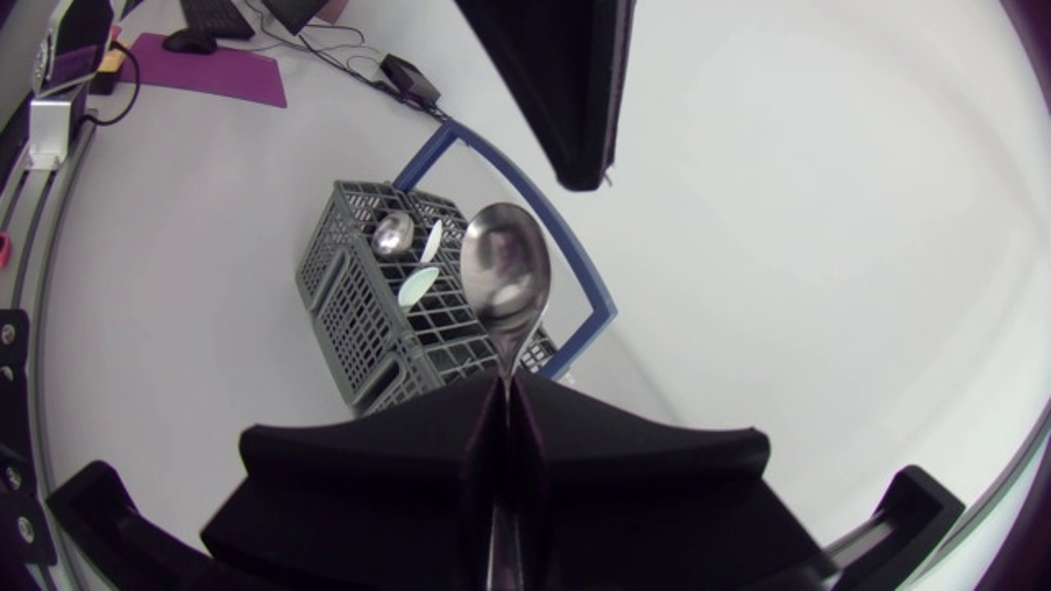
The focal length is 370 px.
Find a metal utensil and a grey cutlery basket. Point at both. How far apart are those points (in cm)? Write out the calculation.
Metal utensil: at (391, 237), depth ≈ 25.7 cm
Grey cutlery basket: at (396, 352), depth ≈ 23.6 cm
Offset in the image plane ≈ 7.9 cm
Depth offset = 25.7 − 23.6 = 2.1 cm
Total distance = √(offset in the image plane² + depth offset²) = √(7.9² + 2.1²) = 8.2 cm
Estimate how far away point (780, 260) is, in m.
0.588
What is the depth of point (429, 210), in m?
0.357
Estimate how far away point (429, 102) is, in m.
1.015
